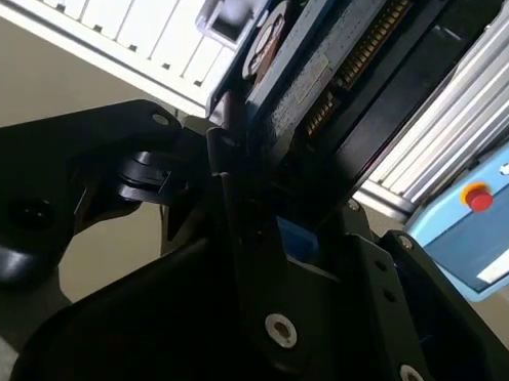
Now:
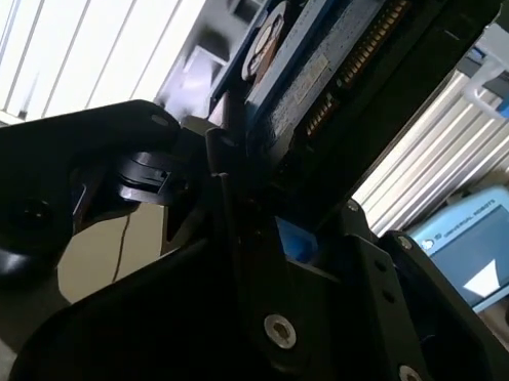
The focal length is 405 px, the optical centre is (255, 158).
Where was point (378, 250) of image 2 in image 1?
on the gripper
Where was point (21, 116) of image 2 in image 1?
[59, 8]
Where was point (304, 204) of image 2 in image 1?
moved
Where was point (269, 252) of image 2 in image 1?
on the gripper
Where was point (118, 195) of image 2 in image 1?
on the gripper
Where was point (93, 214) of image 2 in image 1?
on the gripper
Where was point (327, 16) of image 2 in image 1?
on the gripper
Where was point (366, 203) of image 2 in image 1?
[436, 125]
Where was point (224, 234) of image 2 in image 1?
on the gripper
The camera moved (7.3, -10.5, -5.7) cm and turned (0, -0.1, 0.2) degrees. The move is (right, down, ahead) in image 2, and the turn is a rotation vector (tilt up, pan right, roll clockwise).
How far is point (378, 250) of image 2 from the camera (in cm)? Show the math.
In image 1: it moves with the camera, so can't triangulate
Estimated depth ≈ 9.8 cm
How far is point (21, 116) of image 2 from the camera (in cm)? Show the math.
In image 1: (59, 8)
Lens distortion: small
Corrected for the turn = (59, 8) rotated by (0, 0.1, -0.2) degrees = (59, 9)
Disparity in y = 9 - 116 = -107 px
Pixels from centre = 9 - 158 = -149 px
Depth = (focal length · move down - pixels from centre · move ahead) / disparity = (405 · (-10.5) - (-149) · (-5.7)) / (-107) = (-4252.5 - 849.3) / (-107) = -5101.8 / (-107) = 47.7 cm
